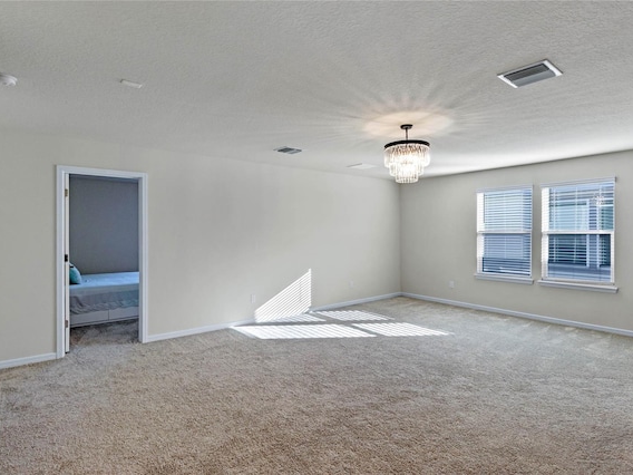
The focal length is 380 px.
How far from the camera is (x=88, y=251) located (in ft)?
23.8

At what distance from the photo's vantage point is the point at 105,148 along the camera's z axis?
14.9ft

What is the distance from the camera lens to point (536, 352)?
4279 millimetres

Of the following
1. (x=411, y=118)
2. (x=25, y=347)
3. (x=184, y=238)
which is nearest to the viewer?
(x=411, y=118)

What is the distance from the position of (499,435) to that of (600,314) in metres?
3.70

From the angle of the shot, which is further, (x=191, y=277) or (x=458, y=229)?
(x=458, y=229)

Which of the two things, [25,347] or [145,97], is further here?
[25,347]

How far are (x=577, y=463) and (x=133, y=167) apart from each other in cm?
503

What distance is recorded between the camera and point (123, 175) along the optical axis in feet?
15.4

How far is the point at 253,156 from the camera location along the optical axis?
5.35m

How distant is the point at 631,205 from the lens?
485 cm

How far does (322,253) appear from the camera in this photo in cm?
668

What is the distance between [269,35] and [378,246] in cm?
584

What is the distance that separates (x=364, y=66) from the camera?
2.40 meters

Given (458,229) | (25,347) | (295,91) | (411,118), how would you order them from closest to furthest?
(295,91) < (411,118) < (25,347) < (458,229)

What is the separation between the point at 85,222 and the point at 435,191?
654 cm

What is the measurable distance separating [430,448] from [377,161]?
4.05 metres

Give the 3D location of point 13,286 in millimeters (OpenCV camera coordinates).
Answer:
(-3116, 499, 4051)

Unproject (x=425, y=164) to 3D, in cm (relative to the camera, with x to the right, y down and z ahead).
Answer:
(108, -72, 378)

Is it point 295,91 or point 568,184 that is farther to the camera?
point 568,184

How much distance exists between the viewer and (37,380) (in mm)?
3635

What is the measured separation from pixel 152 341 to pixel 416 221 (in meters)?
5.14

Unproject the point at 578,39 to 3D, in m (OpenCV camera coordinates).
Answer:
(1.42, -1.07, 2.04)
